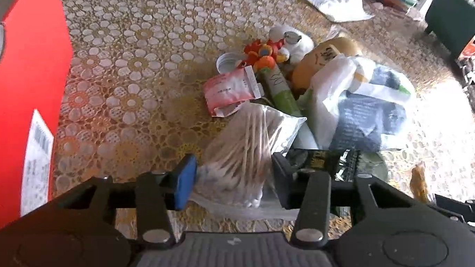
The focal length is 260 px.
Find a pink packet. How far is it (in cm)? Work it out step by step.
Position in the image: (227, 90)
Edge pixels: (206, 101), (257, 83)
Size in pixels = √((257 - 206)² + (101 - 83)²) = 54 px
Real size ≈ 4.4 cm
Depth = focal length · real size / size in pixels = 260 · 4.4 / 54 = 21.2 cm
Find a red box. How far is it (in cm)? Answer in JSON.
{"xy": [14, 46], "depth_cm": 10.5}
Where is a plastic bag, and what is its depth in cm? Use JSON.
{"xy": [236, 167], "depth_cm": 14.3}
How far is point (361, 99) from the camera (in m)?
0.204
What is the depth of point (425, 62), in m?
0.396
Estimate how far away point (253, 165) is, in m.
0.143
